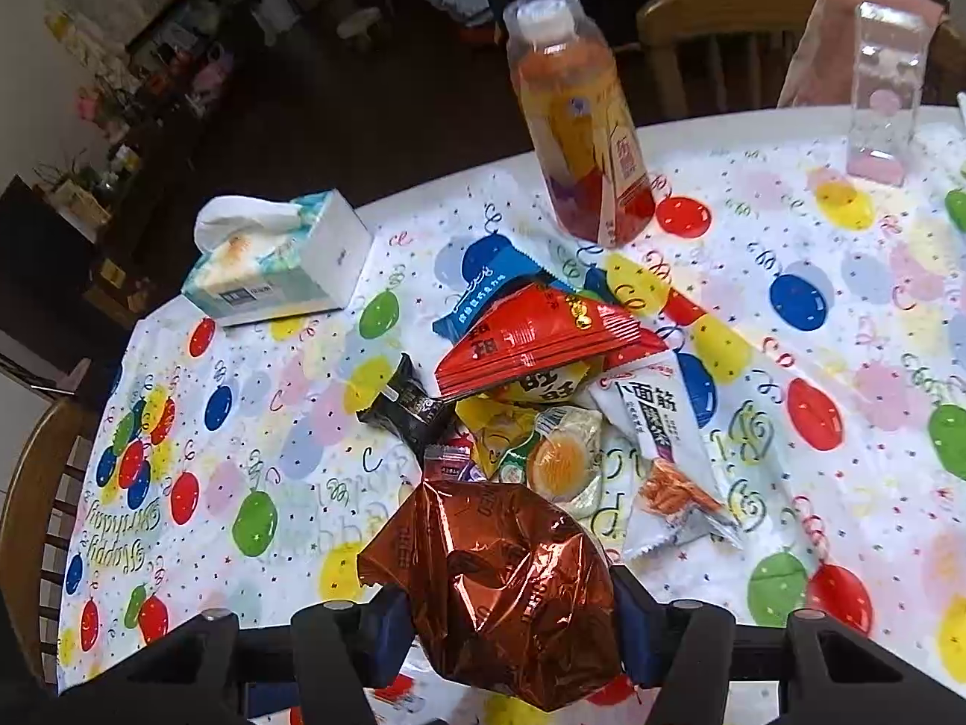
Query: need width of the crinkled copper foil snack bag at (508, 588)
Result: 6.6 cm
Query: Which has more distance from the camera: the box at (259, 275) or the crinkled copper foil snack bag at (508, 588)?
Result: The box
